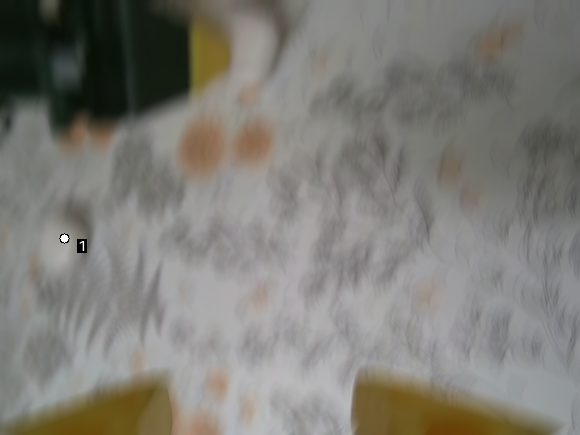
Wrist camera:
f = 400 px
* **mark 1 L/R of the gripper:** left
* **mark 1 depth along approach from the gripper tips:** 8.9 inches
